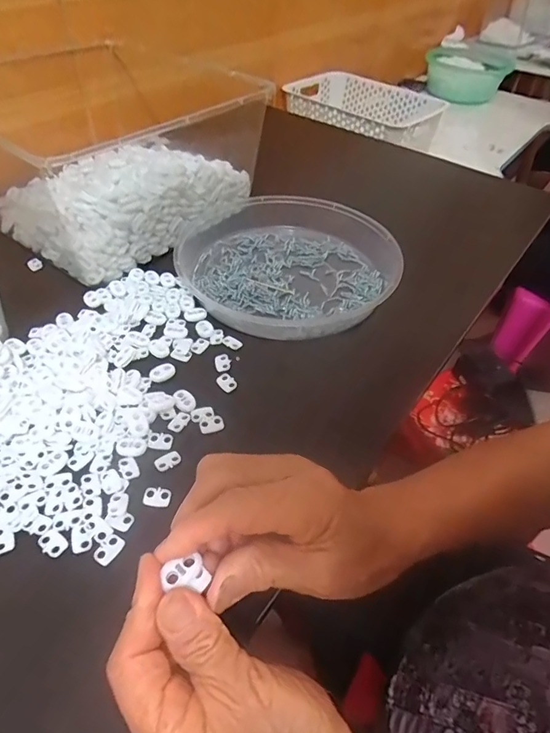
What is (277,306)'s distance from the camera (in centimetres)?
46.4

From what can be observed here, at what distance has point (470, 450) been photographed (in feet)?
1.014

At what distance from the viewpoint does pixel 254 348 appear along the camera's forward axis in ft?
1.382

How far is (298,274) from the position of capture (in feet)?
1.652

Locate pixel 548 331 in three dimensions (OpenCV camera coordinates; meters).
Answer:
(0.626, -0.080, 1.033)

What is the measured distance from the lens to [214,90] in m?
0.754

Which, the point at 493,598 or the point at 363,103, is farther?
the point at 363,103

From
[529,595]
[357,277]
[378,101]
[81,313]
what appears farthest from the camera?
[378,101]

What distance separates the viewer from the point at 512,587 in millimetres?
355

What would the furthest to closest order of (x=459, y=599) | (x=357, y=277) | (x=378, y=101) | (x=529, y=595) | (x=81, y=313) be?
(x=378, y=101)
(x=357, y=277)
(x=81, y=313)
(x=459, y=599)
(x=529, y=595)

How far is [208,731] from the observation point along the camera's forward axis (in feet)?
0.576

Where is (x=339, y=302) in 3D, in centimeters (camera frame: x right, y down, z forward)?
(6.7, -6.6, 46.8)

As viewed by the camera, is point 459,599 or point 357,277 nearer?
point 459,599

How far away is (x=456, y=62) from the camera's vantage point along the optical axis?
128.1 cm

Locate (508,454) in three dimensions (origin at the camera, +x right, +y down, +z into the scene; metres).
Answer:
(0.158, 0.060, 0.306)

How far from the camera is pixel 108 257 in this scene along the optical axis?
457mm

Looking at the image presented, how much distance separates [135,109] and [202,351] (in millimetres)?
518

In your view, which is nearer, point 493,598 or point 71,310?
point 493,598

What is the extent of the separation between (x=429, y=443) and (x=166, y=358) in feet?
1.663

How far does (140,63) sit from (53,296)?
0.461 metres

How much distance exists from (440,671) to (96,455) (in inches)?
11.42

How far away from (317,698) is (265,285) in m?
0.369

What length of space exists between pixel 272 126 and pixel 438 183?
1.151 feet
